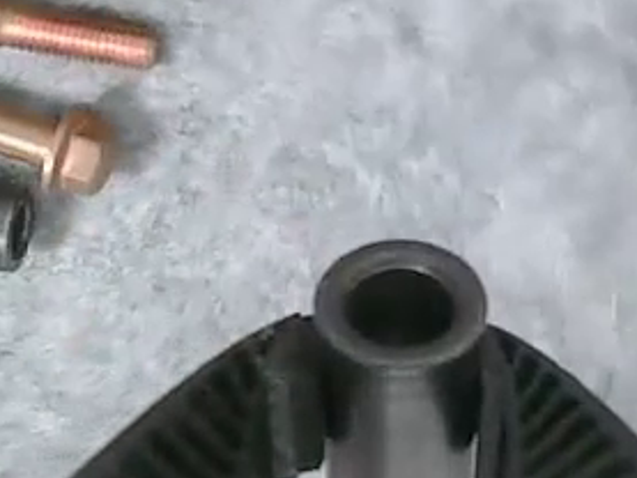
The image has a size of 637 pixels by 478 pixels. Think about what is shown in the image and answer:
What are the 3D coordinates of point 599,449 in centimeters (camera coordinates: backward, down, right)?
(-10.5, 2.2, 2.9)

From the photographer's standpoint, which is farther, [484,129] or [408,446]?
[484,129]

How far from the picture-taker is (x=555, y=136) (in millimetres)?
222

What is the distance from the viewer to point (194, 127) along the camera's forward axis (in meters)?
0.226

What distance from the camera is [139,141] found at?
228 millimetres

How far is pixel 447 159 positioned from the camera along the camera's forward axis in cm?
22.5

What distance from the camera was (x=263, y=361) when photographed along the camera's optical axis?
0.406 ft

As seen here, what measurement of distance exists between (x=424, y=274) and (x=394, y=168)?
0.338ft

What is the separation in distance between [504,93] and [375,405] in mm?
117

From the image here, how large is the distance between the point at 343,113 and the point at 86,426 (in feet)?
0.319

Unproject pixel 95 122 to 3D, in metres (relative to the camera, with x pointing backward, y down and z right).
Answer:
(-0.216, -0.024, -0.045)

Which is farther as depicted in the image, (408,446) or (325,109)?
(325,109)

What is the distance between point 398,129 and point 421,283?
10.1 centimetres

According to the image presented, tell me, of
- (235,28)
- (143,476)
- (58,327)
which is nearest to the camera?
(143,476)

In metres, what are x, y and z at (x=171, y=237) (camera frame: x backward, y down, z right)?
(-0.236, 0.000, -0.032)

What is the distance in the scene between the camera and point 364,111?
0.728ft

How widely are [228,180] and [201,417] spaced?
0.398 ft

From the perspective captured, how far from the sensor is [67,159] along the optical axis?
21.4cm

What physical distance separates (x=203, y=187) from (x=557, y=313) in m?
0.086

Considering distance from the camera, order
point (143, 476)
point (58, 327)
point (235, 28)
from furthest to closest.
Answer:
point (58, 327)
point (235, 28)
point (143, 476)

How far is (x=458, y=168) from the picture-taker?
22.6 cm

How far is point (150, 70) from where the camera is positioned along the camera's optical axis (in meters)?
0.221

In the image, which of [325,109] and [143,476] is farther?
[325,109]
